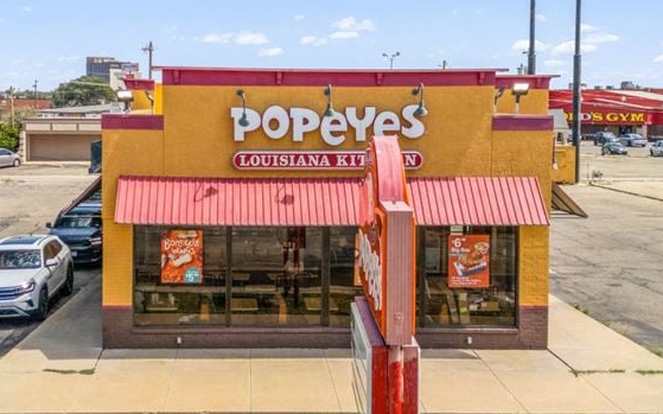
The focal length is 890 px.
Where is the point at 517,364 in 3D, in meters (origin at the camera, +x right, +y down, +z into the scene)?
(3.49, 2.97, 16.87)

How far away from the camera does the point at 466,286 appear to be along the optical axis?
58.9ft

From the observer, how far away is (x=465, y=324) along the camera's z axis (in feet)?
59.1

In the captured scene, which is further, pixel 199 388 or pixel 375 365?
pixel 199 388

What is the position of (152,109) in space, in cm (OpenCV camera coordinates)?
(-484, -262, 2375)

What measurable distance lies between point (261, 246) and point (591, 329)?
767 cm

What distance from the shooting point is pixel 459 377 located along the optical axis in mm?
15893

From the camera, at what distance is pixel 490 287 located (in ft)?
59.1

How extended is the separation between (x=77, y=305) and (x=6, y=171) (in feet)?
162

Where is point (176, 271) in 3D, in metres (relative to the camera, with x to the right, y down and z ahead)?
(-3.09, 1.27, 17.44)

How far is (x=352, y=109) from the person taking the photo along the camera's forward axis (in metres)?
17.6

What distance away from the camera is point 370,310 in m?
9.79

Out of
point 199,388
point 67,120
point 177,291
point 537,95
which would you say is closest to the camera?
point 199,388

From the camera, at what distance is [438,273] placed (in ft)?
58.6

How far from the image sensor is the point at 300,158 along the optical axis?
1762 cm

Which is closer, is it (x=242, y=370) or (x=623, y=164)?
(x=242, y=370)

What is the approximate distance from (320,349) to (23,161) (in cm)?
6366

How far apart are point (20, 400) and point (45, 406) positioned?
0.54m

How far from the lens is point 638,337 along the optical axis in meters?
19.5

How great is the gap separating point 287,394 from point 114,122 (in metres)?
6.50

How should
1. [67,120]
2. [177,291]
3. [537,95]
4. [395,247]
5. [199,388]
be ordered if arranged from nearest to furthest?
[395,247] → [199,388] → [177,291] → [537,95] → [67,120]

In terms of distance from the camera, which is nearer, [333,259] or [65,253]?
[333,259]

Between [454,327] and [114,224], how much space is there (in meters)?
7.08
